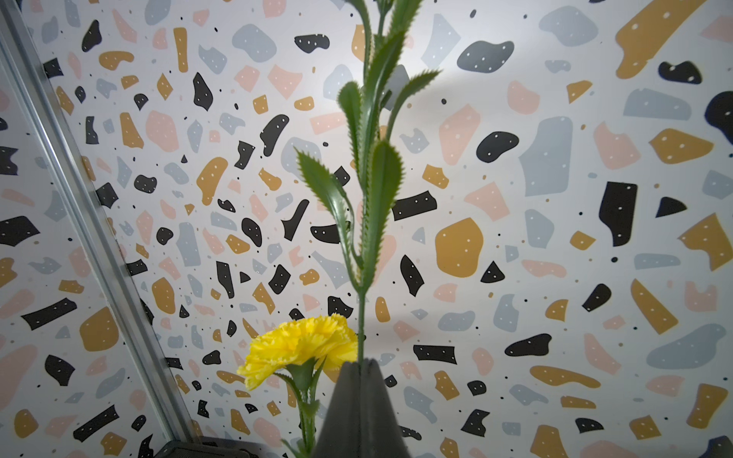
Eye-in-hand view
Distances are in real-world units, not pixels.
<question>For the log: distance between pixel (653, 127) and pixel (156, 69)?</question>
<answer>About 574 mm apart.</answer>
<question>does pixel (581, 283) exceed 410 mm in distance from the camera
Yes or no?</question>
<answer>No.</answer>
<question>Measured from the camera, is pixel (159, 366) farther than pixel (546, 331)? Yes or no?</question>
<answer>Yes.</answer>
<question>Pixel (156, 69) or pixel (653, 127), farther from camera?</question>
<answer>Pixel (156, 69) is more distant.</answer>
<question>Distance from pixel (528, 160) to pixel (546, 331)?</question>
<answer>That's roughly 180 mm.</answer>
<question>Measure pixel (581, 283) to pixel (159, 366), straight line.</question>
<answer>The distance is about 684 mm.</answer>
<question>Is pixel (161, 132) in front of pixel (528, 160), as seen from the camera? Yes or no?</question>
<answer>No.</answer>
